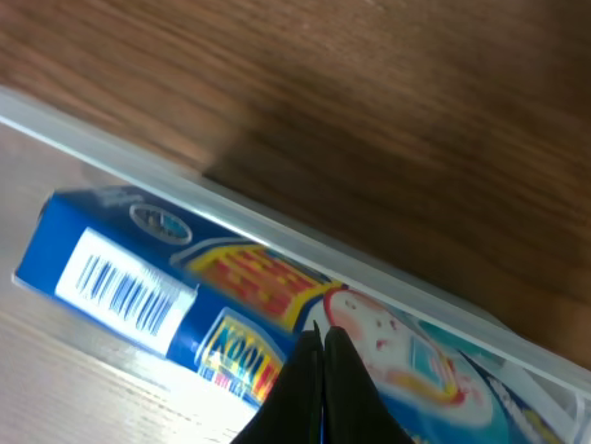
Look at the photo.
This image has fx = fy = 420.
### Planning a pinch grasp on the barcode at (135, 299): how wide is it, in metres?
0.019 metres

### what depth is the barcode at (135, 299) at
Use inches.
4.4 inches

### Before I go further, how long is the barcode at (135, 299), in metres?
0.034 metres

